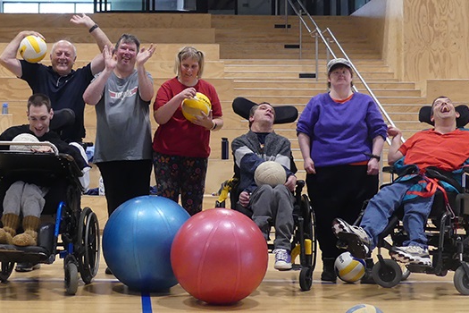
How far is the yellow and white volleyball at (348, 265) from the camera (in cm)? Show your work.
Edges: (334, 267), (365, 267)
Physical size ≈ 17.0 cm
Apparent size = 365 - 334 = 31 px
Focal length ≈ 830 px
Distance from the camera = focal length × physical size / apparent size = 830 × 17.0 / 31 = 455.2 cm
